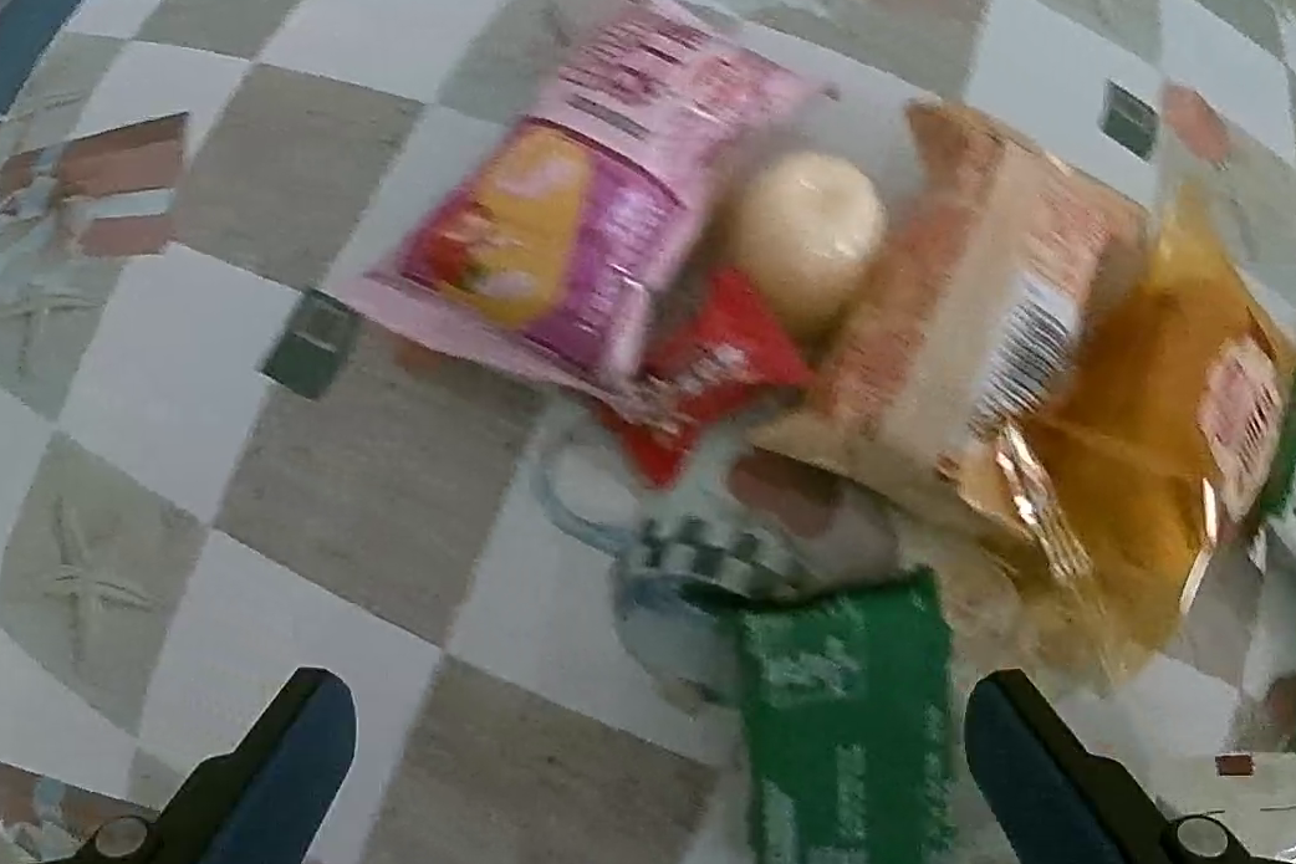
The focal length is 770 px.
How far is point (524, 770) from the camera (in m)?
0.15
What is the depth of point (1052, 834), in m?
0.08
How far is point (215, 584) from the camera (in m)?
0.16
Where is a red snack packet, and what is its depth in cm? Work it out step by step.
Location: (730, 352)
Edges: (618, 433), (774, 317)
Span in the image = √((774 - 618)² + (433 - 317)²) = 194 px
Real span ≈ 4.1 cm
Depth = focal length × real span / span in the image = 770 × 4.1 / 194 = 16.3 cm
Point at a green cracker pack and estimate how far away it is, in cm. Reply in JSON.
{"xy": [847, 716], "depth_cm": 13.4}
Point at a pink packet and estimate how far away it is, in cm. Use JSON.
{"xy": [544, 267], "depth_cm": 13.9}
